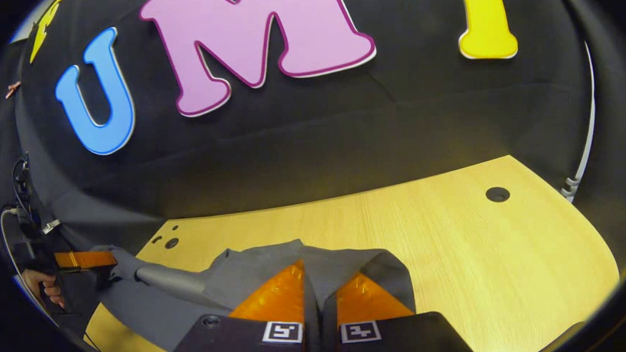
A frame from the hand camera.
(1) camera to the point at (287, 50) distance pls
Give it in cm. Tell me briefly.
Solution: 30.3 centimeters from the camera.
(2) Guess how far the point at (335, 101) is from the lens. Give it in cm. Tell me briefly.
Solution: About 37.2 centimeters from the camera.
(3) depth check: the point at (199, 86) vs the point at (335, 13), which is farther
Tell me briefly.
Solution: the point at (199, 86)
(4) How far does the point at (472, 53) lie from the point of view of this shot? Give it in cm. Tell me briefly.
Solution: About 28.6 centimeters from the camera.
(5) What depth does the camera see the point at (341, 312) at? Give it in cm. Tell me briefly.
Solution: I'd estimate 8.7 centimeters.
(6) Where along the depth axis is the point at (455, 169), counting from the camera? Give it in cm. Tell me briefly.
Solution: Estimated at 49.9 centimeters.
